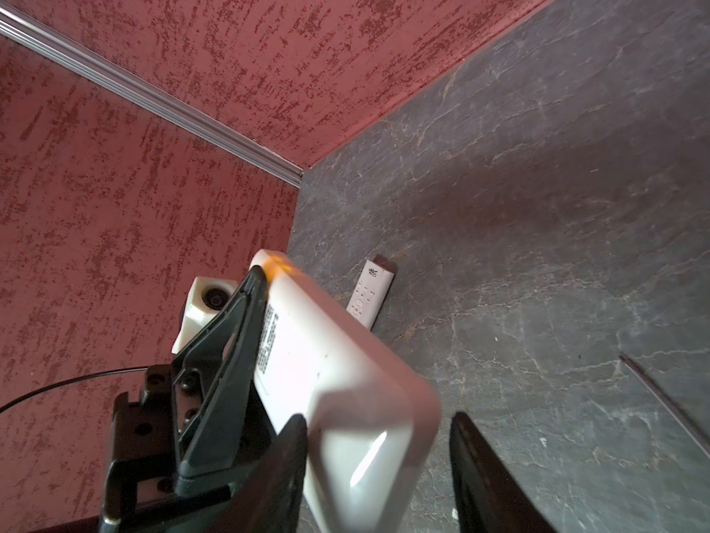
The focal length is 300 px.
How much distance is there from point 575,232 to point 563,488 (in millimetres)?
183

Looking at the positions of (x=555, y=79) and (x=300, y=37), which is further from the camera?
(x=300, y=37)

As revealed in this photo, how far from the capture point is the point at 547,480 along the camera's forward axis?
21.7 centimetres

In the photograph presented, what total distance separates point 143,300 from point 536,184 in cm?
65.5

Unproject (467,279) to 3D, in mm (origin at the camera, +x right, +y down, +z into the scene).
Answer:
(121, 13, 311)

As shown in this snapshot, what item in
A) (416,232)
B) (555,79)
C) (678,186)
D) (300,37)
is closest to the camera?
(678,186)

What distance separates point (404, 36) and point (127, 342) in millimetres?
655

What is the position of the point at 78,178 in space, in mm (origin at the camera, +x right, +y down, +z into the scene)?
(-471, -143, 544)

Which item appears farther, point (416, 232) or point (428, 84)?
point (428, 84)

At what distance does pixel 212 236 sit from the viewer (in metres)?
0.668

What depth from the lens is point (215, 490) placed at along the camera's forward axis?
145 mm

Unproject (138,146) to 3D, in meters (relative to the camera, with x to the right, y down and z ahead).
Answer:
(-0.414, -0.217, 0.601)

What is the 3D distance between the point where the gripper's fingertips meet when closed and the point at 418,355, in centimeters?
25.4

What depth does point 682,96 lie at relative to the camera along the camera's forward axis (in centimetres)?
20.5

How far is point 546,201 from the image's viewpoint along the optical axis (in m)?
0.266

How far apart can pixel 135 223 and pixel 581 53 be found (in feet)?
2.339

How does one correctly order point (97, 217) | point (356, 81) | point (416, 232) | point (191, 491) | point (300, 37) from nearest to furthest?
point (191, 491), point (416, 232), point (300, 37), point (356, 81), point (97, 217)

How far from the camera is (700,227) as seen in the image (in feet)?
0.599

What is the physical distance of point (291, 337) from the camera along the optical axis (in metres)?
0.120

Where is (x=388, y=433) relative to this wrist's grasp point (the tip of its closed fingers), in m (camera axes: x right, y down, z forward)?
(0.003, -0.008, -0.018)

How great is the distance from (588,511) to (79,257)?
2.379 ft

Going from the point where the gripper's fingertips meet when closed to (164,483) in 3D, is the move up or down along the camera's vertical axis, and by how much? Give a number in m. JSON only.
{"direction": "down", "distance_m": 0.041}

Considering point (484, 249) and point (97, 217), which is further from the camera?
point (97, 217)

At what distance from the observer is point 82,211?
54.3 centimetres

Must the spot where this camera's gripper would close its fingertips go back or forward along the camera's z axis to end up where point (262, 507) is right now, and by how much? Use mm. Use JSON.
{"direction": "back", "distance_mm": 32}

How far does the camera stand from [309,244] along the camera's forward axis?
2.034ft

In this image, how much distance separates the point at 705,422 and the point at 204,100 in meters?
0.784
